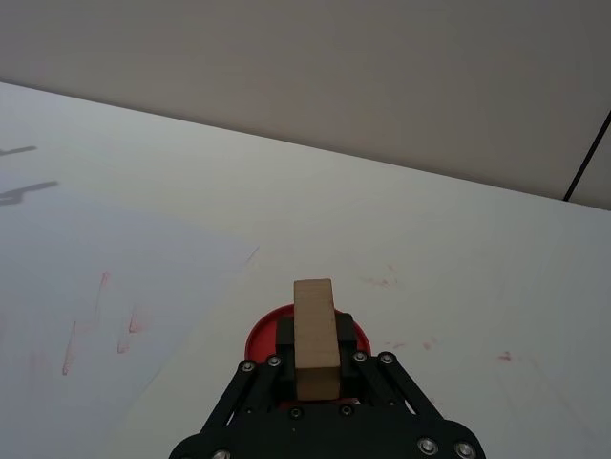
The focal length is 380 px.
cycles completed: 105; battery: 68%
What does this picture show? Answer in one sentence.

A black gripper holds a wooden block above a round red object on a white surface with faint red marks and a sheet of paper.

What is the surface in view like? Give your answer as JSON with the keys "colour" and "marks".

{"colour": "white", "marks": "faint red smudges and streaks"}

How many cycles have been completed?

105 cycles have been completed.

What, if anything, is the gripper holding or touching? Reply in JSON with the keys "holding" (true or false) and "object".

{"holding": true, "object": "wooden block"}

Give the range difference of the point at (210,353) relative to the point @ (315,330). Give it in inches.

Roughly 2.5 inches.

